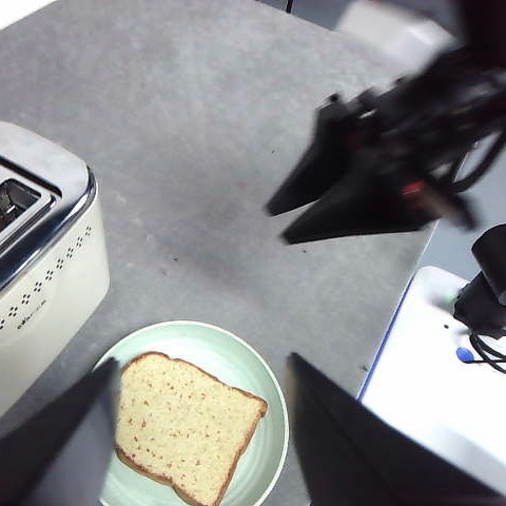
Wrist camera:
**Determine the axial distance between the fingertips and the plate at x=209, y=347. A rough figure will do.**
352 millimetres

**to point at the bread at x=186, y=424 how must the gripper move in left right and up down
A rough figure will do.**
18 millimetres left, then 240 millimetres down

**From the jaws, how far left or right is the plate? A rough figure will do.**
5 millimetres right

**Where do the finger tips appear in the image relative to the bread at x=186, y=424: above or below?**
above

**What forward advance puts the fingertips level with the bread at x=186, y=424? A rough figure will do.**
264 millimetres

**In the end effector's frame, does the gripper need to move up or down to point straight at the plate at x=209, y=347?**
down

